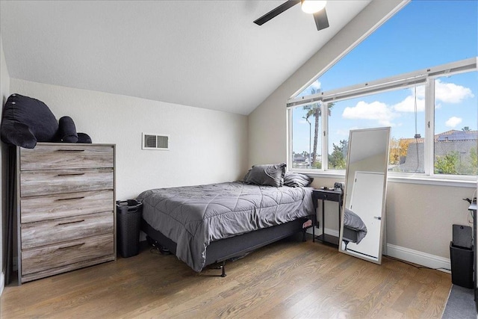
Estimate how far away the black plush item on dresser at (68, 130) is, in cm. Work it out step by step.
Edge pixels: (64, 116), (70, 142)
True size: about 28.4 cm
Size in the image = sqrt((70 - 64)^2 + (142 - 116)^2) = 27 px
Focal length: about 230 px
Depth = focal length * true size / size in the image = 230 * 28.4 / 27 = 241.9 cm
